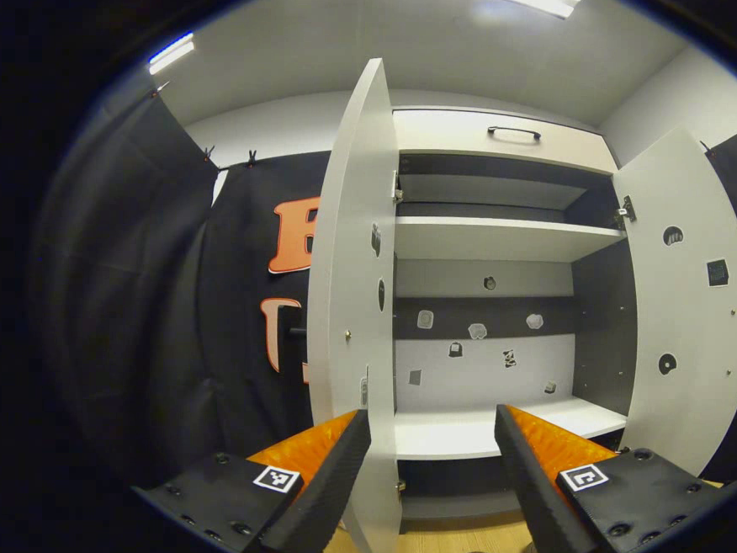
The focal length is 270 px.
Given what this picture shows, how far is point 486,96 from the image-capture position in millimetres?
1598

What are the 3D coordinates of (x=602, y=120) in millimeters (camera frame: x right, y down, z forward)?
(1983, -1736, 1343)

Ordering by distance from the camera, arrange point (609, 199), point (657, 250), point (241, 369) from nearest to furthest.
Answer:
point (657, 250), point (609, 199), point (241, 369)

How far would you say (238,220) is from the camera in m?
0.988

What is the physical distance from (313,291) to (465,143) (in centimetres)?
48.2

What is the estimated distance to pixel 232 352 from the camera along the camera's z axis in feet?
2.800

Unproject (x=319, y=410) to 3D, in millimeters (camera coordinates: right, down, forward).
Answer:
(-34, 90, 144)

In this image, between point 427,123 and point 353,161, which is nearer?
point 353,161

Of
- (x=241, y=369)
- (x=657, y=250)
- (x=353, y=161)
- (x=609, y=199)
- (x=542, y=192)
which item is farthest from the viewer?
(x=241, y=369)

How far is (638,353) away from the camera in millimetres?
290

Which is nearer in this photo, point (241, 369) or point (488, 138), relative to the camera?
point (488, 138)

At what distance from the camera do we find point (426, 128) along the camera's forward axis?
0.484 meters

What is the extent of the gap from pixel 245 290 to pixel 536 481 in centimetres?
100.5

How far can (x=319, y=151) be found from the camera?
1.041 meters

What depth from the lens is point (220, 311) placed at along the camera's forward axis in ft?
2.844

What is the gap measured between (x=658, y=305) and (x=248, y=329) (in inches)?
45.00

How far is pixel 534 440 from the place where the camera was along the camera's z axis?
0.261ft

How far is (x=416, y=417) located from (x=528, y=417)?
0.542 meters

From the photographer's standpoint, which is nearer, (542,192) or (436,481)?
(436,481)

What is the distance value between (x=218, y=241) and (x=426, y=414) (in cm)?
96.0

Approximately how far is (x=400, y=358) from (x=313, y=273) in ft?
1.881

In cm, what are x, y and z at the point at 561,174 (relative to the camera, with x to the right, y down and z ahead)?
(40.3, -26.7, 43.7)

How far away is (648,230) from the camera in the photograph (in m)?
0.278
